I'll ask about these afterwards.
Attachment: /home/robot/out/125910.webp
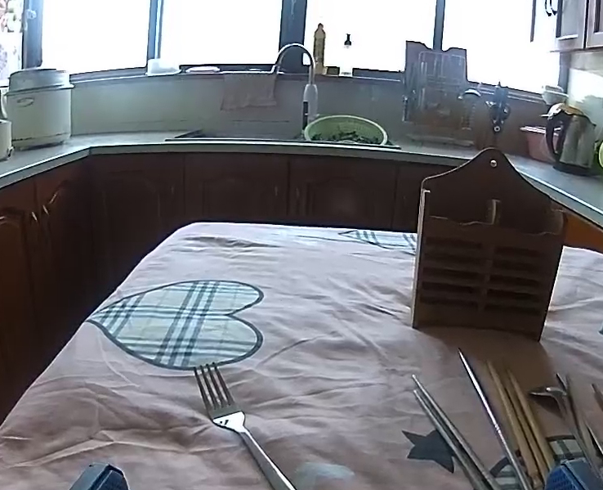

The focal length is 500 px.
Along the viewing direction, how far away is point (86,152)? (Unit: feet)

5.4 feet

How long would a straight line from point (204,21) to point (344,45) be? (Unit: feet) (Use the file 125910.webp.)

2.1 feet

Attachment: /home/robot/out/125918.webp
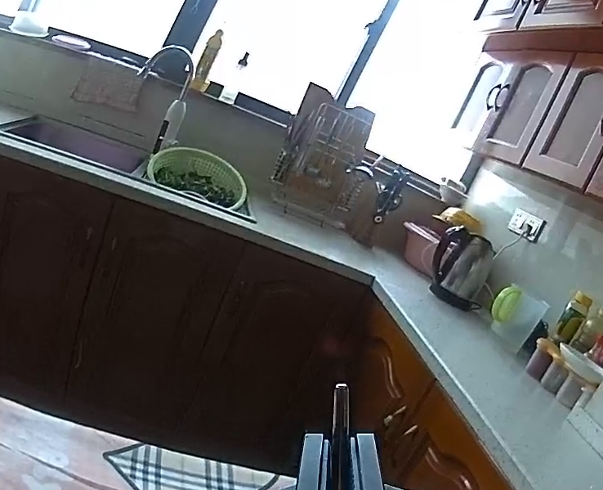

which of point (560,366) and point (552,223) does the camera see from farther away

point (552,223)

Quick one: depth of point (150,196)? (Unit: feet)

4.3 feet

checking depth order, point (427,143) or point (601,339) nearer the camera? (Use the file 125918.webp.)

point (601,339)

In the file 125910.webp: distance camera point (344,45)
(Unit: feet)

6.8 feet

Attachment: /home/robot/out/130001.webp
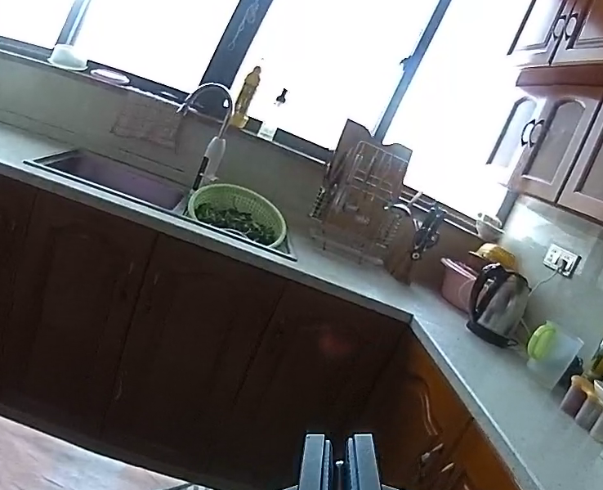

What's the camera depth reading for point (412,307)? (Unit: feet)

5.2 feet

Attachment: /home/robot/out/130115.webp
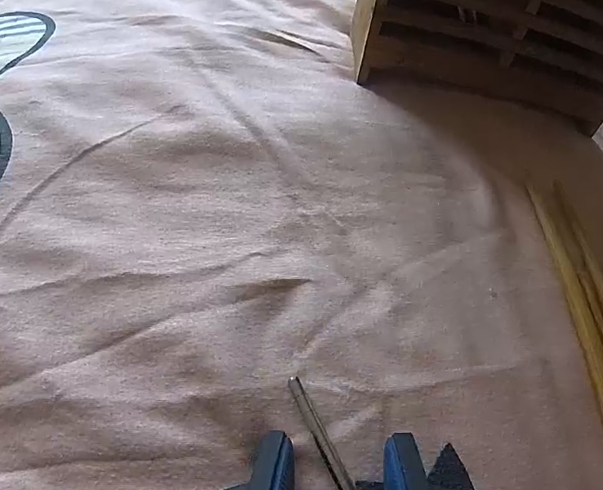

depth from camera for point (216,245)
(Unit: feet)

0.6 feet

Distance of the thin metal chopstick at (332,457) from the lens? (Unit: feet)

0.4 feet

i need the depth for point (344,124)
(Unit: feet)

0.8 feet

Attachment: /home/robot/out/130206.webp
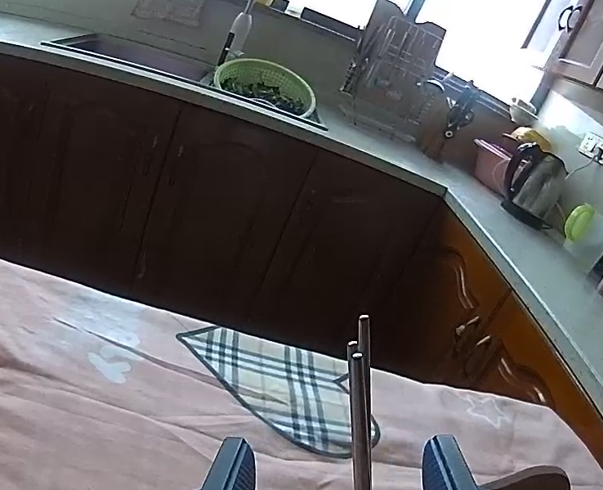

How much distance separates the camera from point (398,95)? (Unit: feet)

6.3 feet

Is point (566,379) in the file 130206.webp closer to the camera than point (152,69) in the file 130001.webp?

yep

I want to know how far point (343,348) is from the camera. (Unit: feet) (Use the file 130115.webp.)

0.5 feet

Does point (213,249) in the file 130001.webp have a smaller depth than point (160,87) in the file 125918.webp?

yep

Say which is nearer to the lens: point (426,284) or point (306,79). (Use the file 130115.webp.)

point (426,284)

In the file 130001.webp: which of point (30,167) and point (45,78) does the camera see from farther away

point (45,78)

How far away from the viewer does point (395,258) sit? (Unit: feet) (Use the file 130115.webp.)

0.6 feet

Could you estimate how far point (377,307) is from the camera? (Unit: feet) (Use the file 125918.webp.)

4.8 feet

